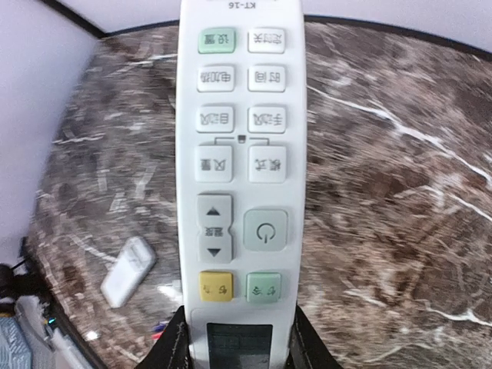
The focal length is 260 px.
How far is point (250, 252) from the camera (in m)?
0.07
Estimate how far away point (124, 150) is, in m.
0.47
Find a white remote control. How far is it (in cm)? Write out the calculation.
Position in the image: (241, 124)
Edges: (177, 184), (304, 184)
Size in the image = 304 − 177 = 127 px
Actual size ≈ 3.4 cm
Distance = focal length × actual size / size in the image = 260 × 3.4 / 127 = 7.0 cm
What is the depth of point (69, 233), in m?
0.51
